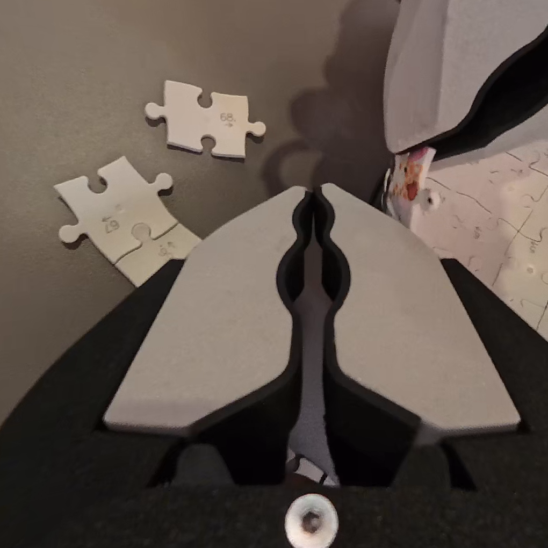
The estimated depth of the table seen at (18, 341) from the camera is 0.141 meters.
Of the surface at (285, 456) and the surface at (514, 89), the more distant from the viewpoint is the surface at (285, 456).
Weighing the surface at (310, 316) against the surface at (249, 268) for camera distance, the nearer is the surface at (249, 268).
As for the surface at (360, 178) and the surface at (275, 279), the farther away is the surface at (360, 178).
